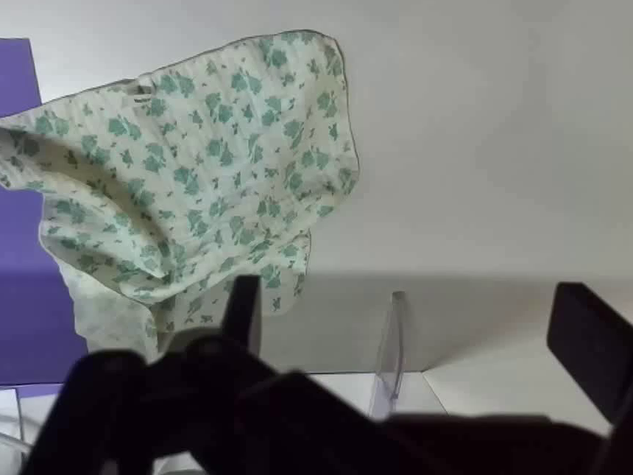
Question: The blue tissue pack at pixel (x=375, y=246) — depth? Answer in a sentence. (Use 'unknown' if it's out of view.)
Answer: unknown

Question: dist the cloth at pixel (x=217, y=146) to point (x=107, y=314)? Answer in a sentence. (Use 'unknown' if it's out of view.)
Answer: The 3D distance between the cloth at pixel (x=217, y=146) and point (x=107, y=314) comes to 0.18 m.

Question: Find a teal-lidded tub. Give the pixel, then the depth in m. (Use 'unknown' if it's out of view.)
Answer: unknown

